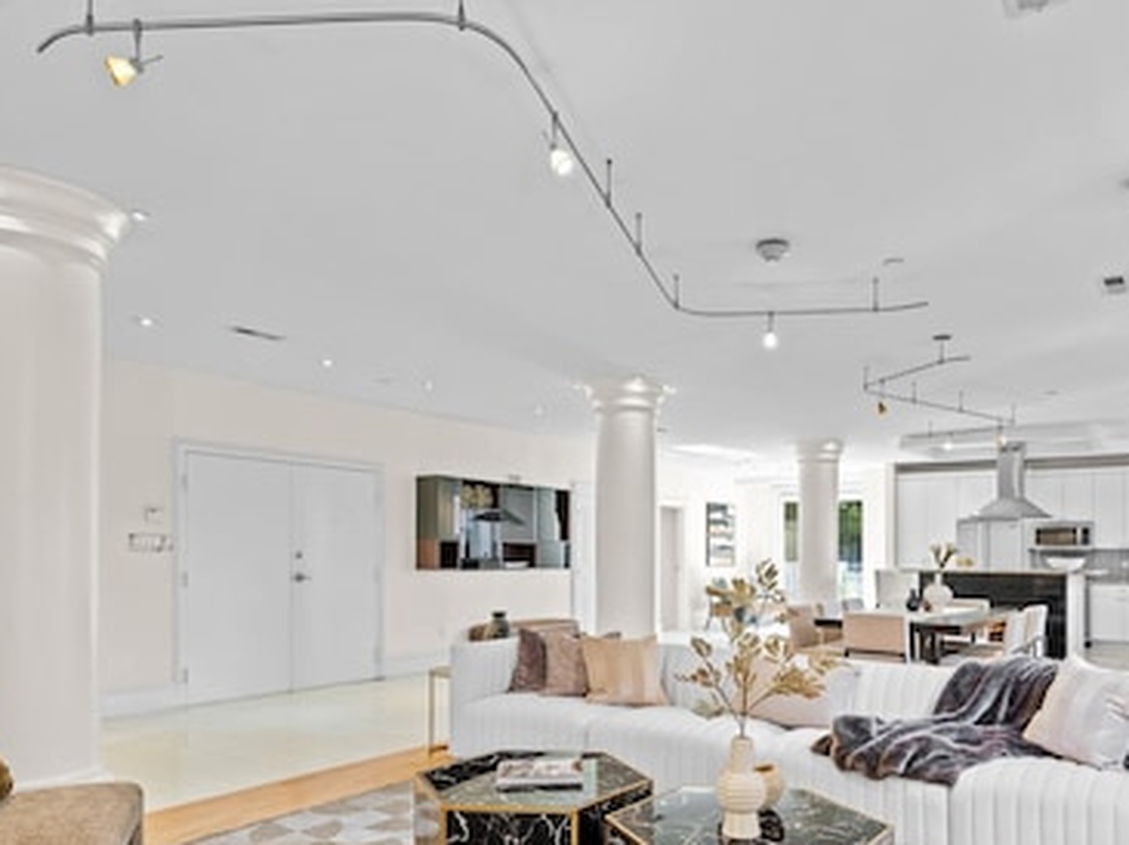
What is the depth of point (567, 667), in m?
4.879
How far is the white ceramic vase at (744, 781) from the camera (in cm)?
257.2
